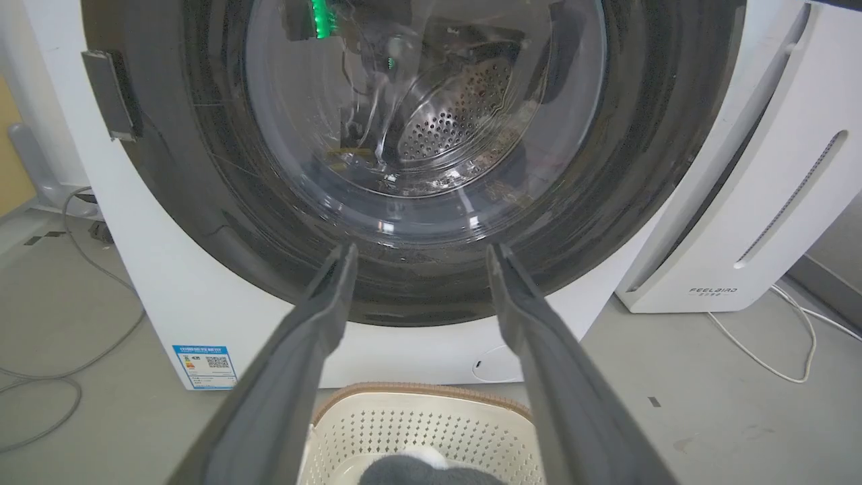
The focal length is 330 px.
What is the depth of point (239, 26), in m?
0.24
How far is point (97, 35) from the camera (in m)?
0.21
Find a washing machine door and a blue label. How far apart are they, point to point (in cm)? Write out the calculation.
Washing machine door: pixel (202, 189), depth ≈ 27.9 cm
Blue label: pixel (204, 368), depth ≈ 45.6 cm
Gap across the image ≈ 25.8 cm
Depth gap = 45.6 - 27.9 = 17.7 cm
Total distance = sqrt(gap across the image^2 + depth gap^2) = sqrt(25.8^2 + 17.7^2) = 31.3 cm
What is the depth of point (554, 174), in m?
0.35
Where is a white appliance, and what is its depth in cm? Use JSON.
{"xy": [774, 203], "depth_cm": 60.4}
